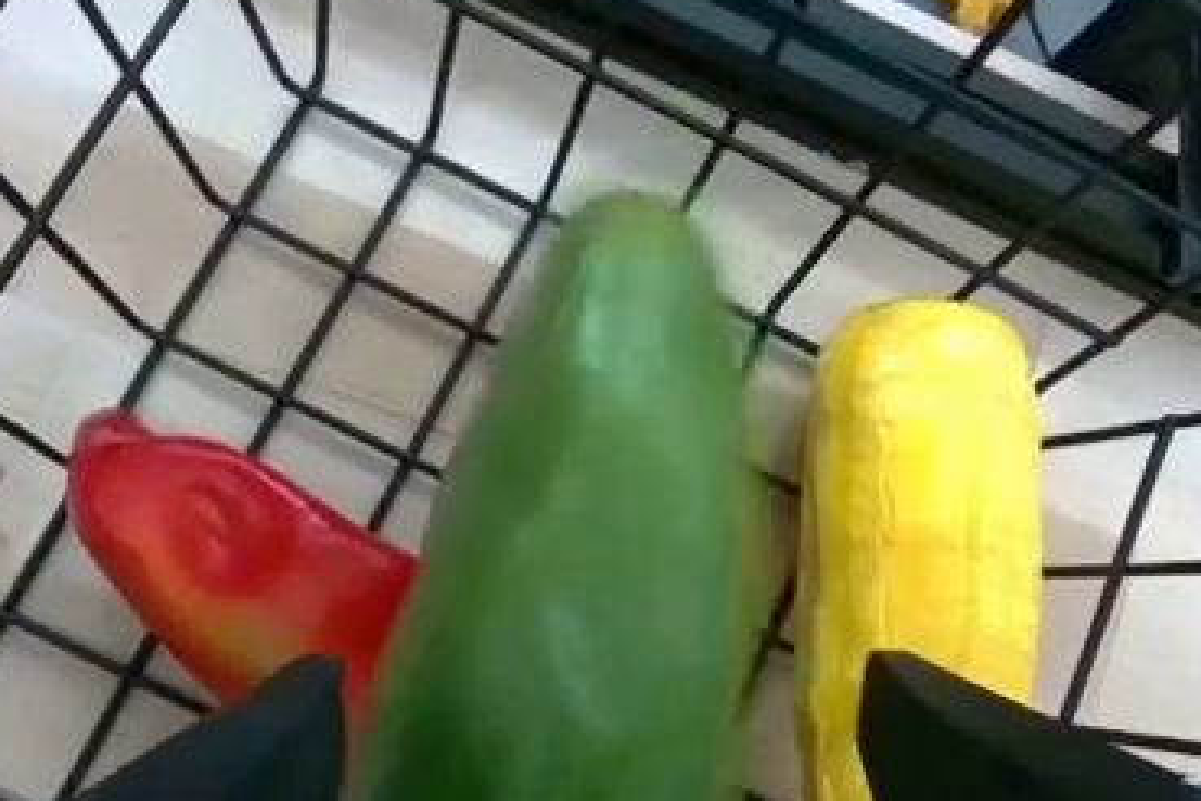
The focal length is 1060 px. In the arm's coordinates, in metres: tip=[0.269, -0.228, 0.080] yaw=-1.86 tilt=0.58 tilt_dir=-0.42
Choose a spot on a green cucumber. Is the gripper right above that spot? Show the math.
Green cucumber: pixel (551, 701)
Spot straight below the gripper: (614, 711)
Offset right in the picture ≈ -0.008 m
Offset up in the picture ≈ 0.001 m
Picture right, in the arm's axes = (cos(yaw), sin(yaw)) = (cos(-1.86), sin(-1.86)) = (-0.285, -0.958)
Picture up, in the arm's axes = (-sin(yaw), cos(yaw)) = (0.958, -0.285)
Move = offset right * picture right + offset up * picture up = -0.008 * (-0.285, -0.958) + 0.001 * (0.958, -0.285) = (0.003, 0.007) m
New position = tip + move = (0.269, -0.228) + (0.003, 0.007) = (0.272, -0.221) m
Distance to move = sqrt(0.003^2 + 0.007^2) = 0.008 m
Lined up (within 0.02 m)? 0.008 < 0.02, so yes
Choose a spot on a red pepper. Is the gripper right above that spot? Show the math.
Red pepper: pixel (226, 555)
Spot straight below the gripper: (614, 711)
Offset right in the picture ≈ -0.052 m
Offset up in the picture ≈ 0.025 m
Picture right, in the arm's axes = (cos(yaw), sin(yaw)) = (cos(-1.86), sin(-1.86)) = (-0.285, -0.958)
Picture up, in the arm's axes = (-sin(yaw), cos(yaw)) = (0.958, -0.285)
Move = offset right * picture right + offset up * picture up = -0.052 * (-0.285, -0.958) + 0.025 * (0.958, -0.285) = (0.039, 0.043) m
New position = tip + move = (0.269, -0.228) + (0.039, 0.043) = (0.308, -0.185) m
Distance to move = sqrt(0.039^2 + 0.043^2) = 0.058 m
Lined up (within 0.02 m)? 0.058 >= 0.02, so no
